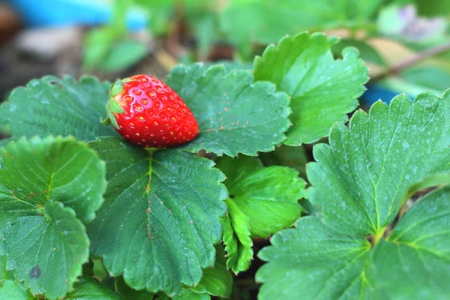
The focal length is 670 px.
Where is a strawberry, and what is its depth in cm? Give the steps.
Location: (150, 113)
Edge pixels: (109, 93), (196, 136)
Span in pixels = √((196 - 109)² + (136 - 93)²) = 97 px
True span ≈ 3.3 cm
Distance from the camera = focal length · true span / span in pixels = 670 · 3.3 / 97 = 22.8 cm
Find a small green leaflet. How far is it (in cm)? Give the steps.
Location: (157, 215)
Edge pixels: (146, 151), (170, 295)
Span in pixels = √((170 - 146)² + (295 - 151)²) = 146 px
True span ≈ 4.7 cm
Distance from the camera = focal length · true span / span in pixels = 670 · 4.7 / 146 = 21.6 cm
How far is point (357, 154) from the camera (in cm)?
21.2
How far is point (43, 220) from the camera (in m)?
0.215
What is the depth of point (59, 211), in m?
0.201
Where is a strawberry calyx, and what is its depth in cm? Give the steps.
Location: (114, 103)
Edge pixels: (109, 124), (118, 80)
Span in pixels = √((118 - 109)² + (124 - 80)²) = 45 px
True span ≈ 1.5 cm
Distance from the camera = focal length · true span / span in pixels = 670 · 1.5 / 45 = 22.3 cm
